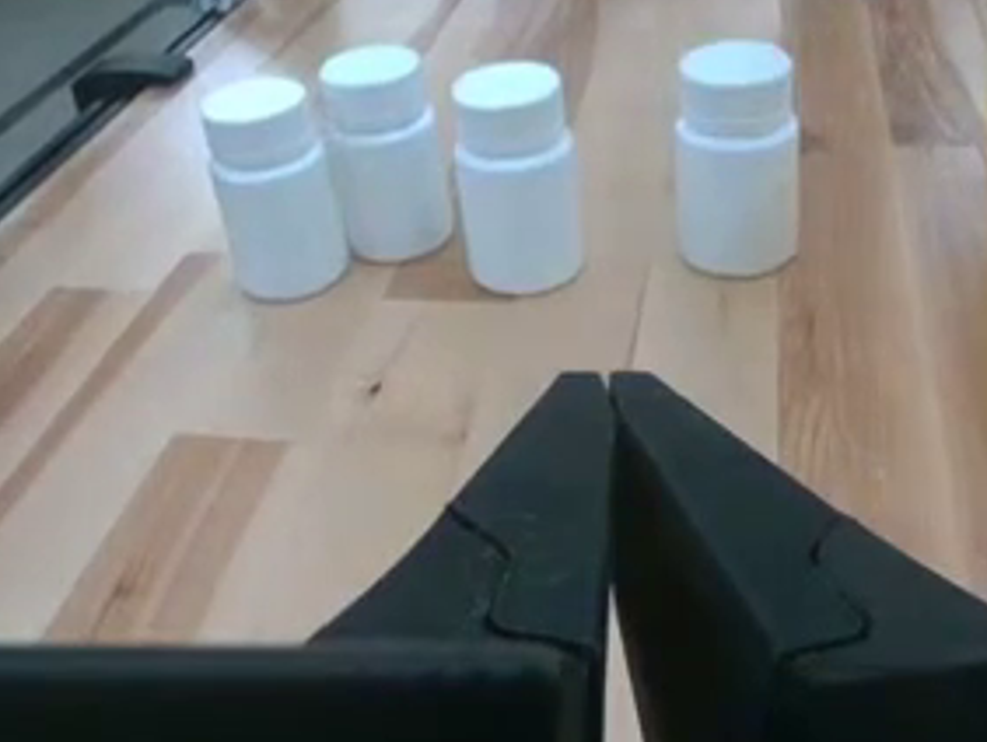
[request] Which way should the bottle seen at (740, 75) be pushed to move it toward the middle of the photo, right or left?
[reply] left
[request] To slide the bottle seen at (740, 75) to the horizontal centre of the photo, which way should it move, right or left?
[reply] left
